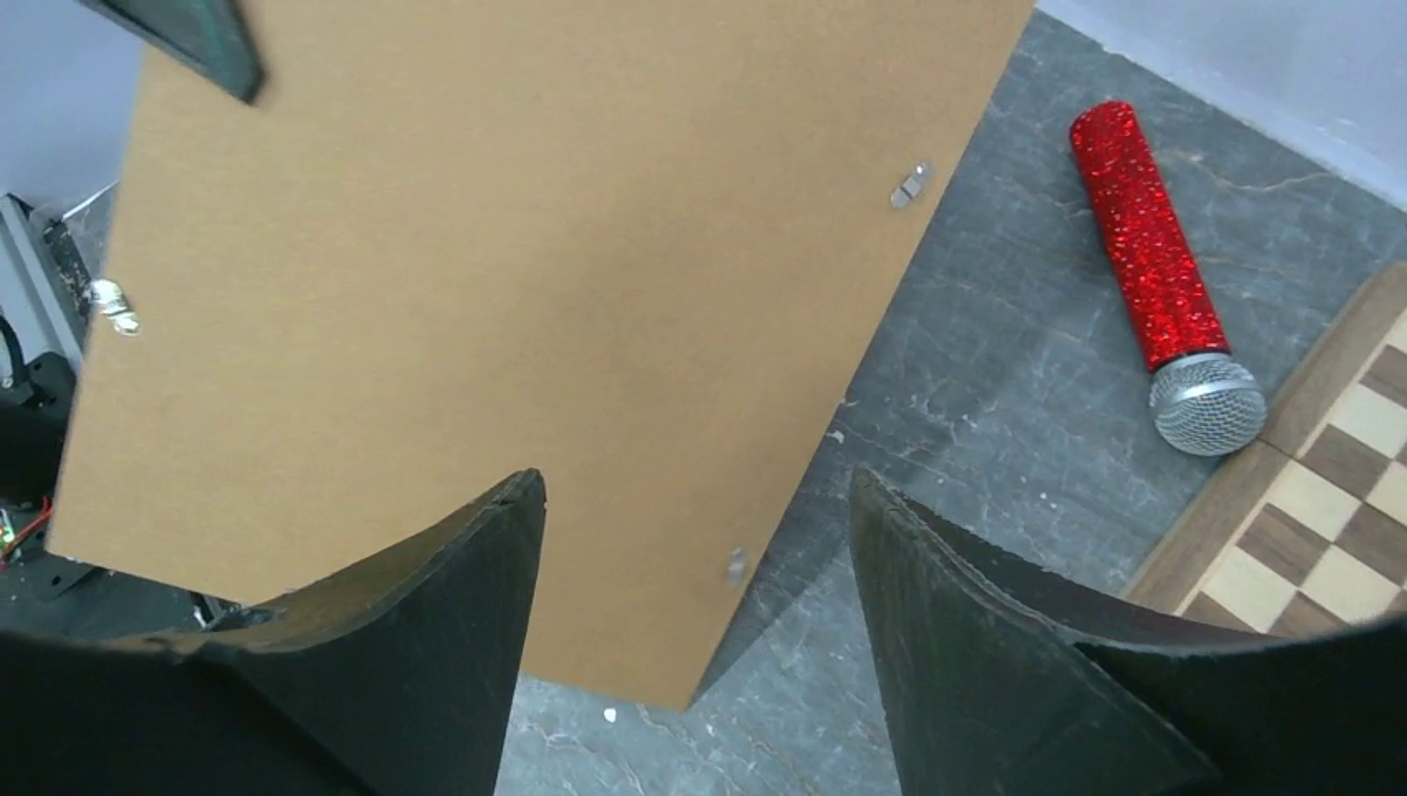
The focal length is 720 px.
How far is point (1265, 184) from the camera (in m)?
0.45
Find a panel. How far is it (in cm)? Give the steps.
Location: (533, 299)
Endpoints: (115, 209), (862, 357)
Span in pixels = √((862 - 115)² + (357 - 209)²) = 762 px
True span ≈ 30.0 cm
Distance from the camera = focal length × true span / span in pixels = 720 × 30.0 / 762 = 28.3 cm
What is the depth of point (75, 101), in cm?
63.1
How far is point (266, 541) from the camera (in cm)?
31.4
